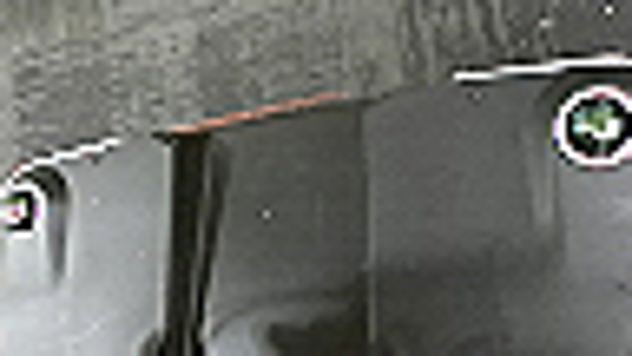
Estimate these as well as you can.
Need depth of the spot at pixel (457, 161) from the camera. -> Around 17.2 inches.
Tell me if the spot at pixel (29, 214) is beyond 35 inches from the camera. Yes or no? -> No.
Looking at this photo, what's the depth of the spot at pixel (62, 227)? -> Around 23.0 inches.
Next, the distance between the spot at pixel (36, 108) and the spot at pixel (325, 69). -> Around 20.9 inches.
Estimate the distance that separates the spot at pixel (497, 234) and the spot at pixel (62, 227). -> Around 16.4 inches.
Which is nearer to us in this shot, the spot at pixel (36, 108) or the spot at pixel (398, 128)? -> The spot at pixel (398, 128).
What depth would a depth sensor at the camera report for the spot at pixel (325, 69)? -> Around 30.9 inches.
